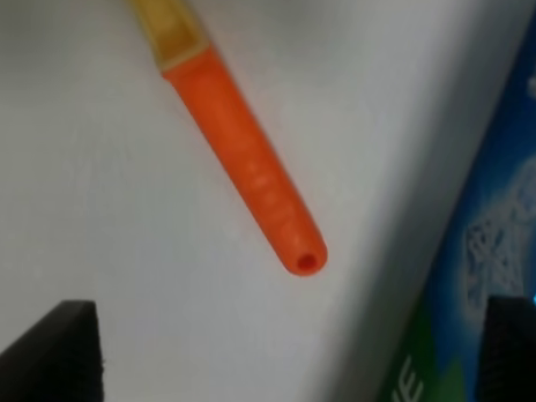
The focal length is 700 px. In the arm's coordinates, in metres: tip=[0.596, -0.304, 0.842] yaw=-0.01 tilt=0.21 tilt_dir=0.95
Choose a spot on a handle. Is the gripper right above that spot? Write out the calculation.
Handle: at (250, 171)
Going straight down, the gripper lands at: (250, 212)
Gap right in the image ≈ 0.000 m
Gap up in the image ≈ 0.012 m
Image right, in the arm's axes = (cos(yaw), sin(yaw)) = (cos(-0.01), sin(-0.01)) = (1.000, -0.010)
Image up, in the arm's axes = (-sin(yaw), cos(yaw)) = (0.010, 1.000)
Move = gap right * image right + gap up * image up = 0.000 * (1.000, -0.010) + 0.012 * (0.010, 1.000) = (0.000, 0.012) m
Target = tip + move = (0.596, -0.304) + (0.000, 0.012) = (0.596, -0.292) m
Distance to move = sqrt(0.000^2 + 0.012^2) = 0.012 m
Lined up (within 0.02 m)? 0.012 < 0.02, so yes
